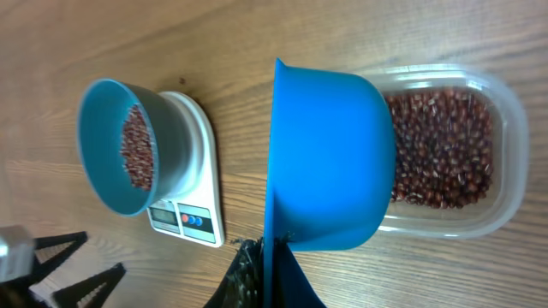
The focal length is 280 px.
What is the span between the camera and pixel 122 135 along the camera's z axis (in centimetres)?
40.5

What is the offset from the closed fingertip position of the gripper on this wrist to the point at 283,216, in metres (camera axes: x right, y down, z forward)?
(0.004, -0.013, 0.001)

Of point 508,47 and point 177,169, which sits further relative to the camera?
point 177,169

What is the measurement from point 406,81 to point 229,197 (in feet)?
0.863

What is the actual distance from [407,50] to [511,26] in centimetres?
7.3

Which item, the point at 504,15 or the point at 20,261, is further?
the point at 20,261

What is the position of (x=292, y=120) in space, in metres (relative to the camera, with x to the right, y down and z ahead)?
(0.007, -0.011, 0.097)

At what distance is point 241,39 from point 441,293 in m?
0.346

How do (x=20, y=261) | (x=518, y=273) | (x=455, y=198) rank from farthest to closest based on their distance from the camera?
(x=20, y=261), (x=518, y=273), (x=455, y=198)

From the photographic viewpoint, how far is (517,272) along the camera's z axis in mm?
231

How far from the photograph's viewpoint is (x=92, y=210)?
0.595 meters

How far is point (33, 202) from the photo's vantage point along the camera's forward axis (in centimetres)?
76.1

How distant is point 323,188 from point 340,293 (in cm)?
27.7

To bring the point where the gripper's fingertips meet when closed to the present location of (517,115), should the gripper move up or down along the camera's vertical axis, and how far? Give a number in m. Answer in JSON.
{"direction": "up", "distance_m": 0.057}

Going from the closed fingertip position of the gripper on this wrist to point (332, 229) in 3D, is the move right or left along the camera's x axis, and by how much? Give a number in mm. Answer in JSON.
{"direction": "right", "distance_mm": 22}

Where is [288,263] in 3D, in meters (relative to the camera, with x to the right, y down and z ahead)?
(0.004, 0.029, 0.073)

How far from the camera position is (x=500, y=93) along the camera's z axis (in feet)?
0.542

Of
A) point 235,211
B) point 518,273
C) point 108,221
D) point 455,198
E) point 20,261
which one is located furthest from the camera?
point 108,221

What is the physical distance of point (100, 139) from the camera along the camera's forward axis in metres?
0.392

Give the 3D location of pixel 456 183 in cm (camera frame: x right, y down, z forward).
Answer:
(13.9, 2.3, 20.6)

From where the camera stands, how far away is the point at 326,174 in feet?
0.315

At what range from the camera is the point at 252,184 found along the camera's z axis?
362 mm

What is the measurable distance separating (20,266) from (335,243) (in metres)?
0.334

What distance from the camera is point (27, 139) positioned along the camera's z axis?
719mm

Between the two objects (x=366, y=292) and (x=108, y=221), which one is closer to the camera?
(x=366, y=292)

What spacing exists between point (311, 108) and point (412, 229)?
22.7 centimetres

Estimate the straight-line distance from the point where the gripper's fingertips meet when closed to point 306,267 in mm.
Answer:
268
